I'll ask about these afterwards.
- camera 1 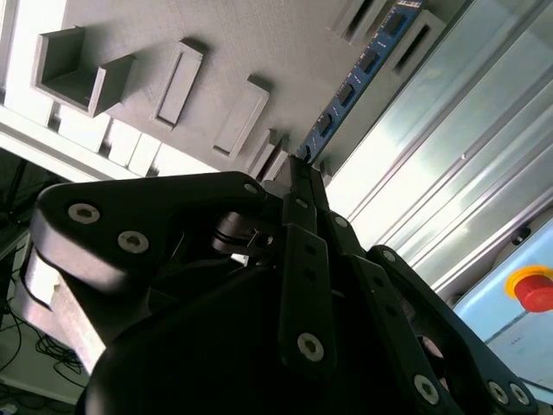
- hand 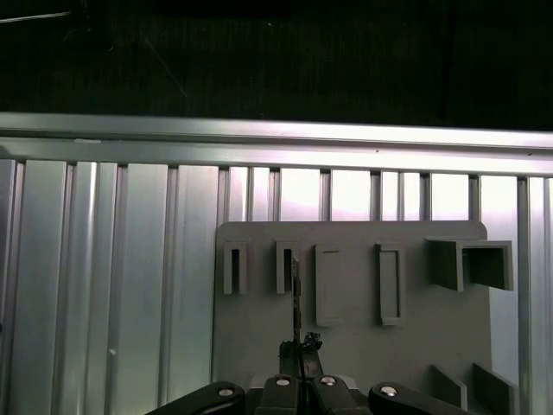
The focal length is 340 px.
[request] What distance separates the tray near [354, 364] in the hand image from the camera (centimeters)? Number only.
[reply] 25.4
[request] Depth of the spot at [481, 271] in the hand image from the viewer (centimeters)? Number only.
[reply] 24.7
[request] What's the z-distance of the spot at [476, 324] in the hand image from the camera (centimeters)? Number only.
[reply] 25.7
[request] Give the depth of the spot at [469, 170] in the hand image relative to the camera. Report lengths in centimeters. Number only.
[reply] 27.1
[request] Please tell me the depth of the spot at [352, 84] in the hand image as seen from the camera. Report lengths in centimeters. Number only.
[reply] 110.4
